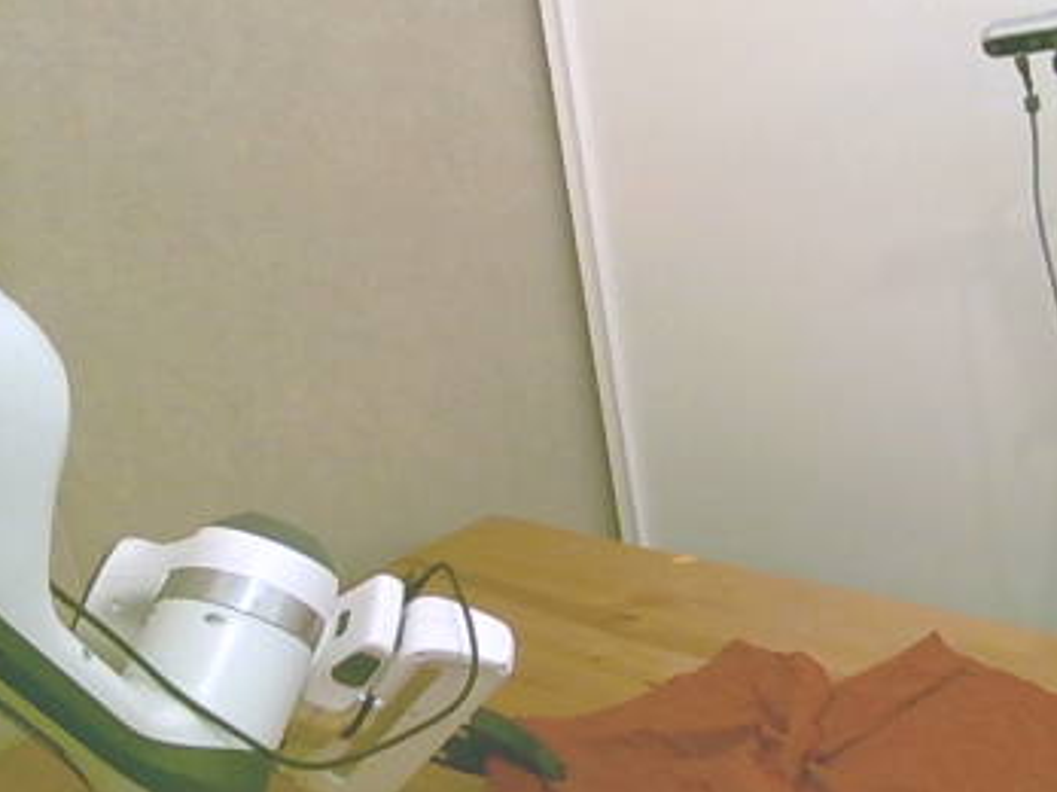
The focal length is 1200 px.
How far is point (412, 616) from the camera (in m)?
0.786
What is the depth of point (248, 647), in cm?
66.5
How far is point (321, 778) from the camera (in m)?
0.852
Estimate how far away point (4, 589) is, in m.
0.541
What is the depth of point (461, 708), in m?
0.815
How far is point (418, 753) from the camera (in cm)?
84.1
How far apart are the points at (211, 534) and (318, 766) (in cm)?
23.3
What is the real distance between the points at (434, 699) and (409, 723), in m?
0.031
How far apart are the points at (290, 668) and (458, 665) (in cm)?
13.4
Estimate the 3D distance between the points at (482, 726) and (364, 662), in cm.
12.1
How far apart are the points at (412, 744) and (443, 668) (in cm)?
8.2
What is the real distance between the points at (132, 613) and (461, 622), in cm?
19.8
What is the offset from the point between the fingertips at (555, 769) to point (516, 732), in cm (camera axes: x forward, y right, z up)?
-2.1, -2.6, 3.3
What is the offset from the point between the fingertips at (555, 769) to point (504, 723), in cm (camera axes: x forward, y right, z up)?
-2.5, -3.5, 4.1
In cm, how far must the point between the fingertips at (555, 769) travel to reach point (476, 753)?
6.6
